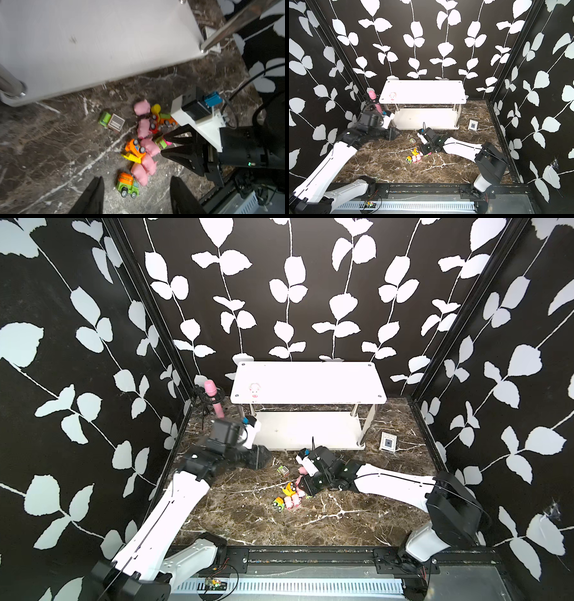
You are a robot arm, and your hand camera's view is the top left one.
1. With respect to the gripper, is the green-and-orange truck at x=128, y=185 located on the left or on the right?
left
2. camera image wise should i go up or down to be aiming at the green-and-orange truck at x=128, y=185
down
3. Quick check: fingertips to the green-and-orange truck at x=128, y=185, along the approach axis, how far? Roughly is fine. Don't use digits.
thirteen centimetres
